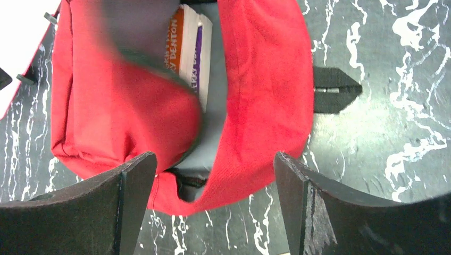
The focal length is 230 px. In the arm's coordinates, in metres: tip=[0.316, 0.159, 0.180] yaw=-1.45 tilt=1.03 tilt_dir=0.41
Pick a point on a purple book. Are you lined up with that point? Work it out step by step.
Purple book: pixel (196, 66)
Spot straight below the gripper: (257, 155)
Gap right in the image ≈ -0.093 m
Gap up in the image ≈ 0.119 m
Image right, in the arm's axes = (cos(yaw), sin(yaw)) = (cos(-1.45), sin(-1.45)) = (0.121, -0.993)
Image up, in the arm's axes = (-sin(yaw), cos(yaw)) = (0.993, 0.121)
Move = gap right × image right + gap up × image up = -0.093 × (0.121, -0.993) + 0.119 × (0.993, 0.121) = (0.107, 0.107) m
Goal = tip + move = (0.316, 0.159) + (0.107, 0.107) = (0.423, 0.266) m
Length of the move = √(0.107² + 0.107²) = 0.151 m
Lined up (within 0.02 m)? 0.151 ≥ 0.02, so no
